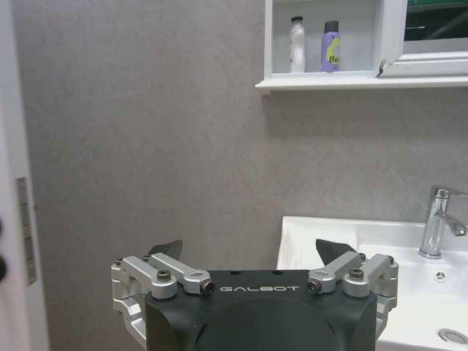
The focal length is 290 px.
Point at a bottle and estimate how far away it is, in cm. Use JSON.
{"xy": [330, 40], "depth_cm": 69.2}
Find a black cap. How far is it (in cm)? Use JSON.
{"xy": [332, 25], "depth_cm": 69.9}
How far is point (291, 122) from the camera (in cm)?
80.2
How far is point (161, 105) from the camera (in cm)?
84.1
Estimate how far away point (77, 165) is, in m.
0.90
